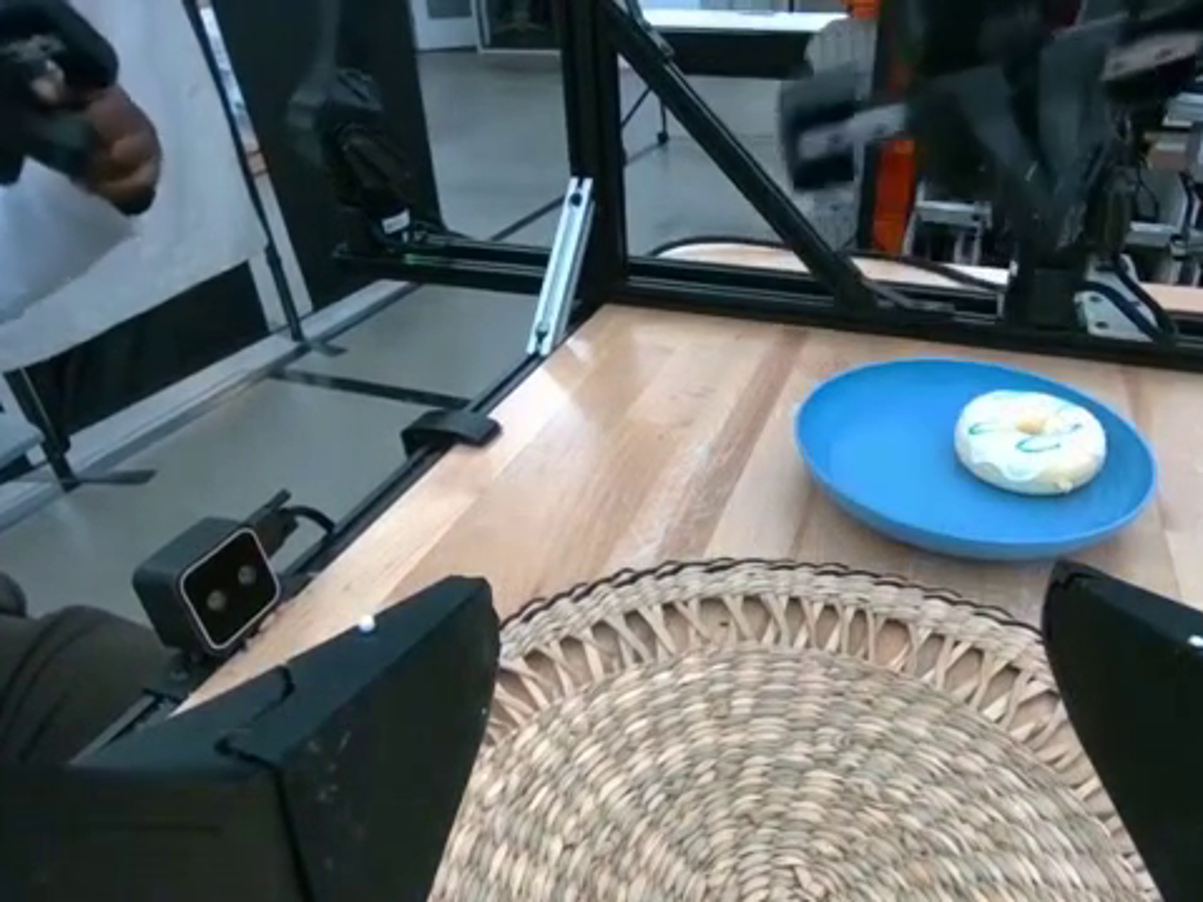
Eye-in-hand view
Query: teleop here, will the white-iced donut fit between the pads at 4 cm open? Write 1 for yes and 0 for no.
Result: 0
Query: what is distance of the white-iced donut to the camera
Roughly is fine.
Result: 44 cm
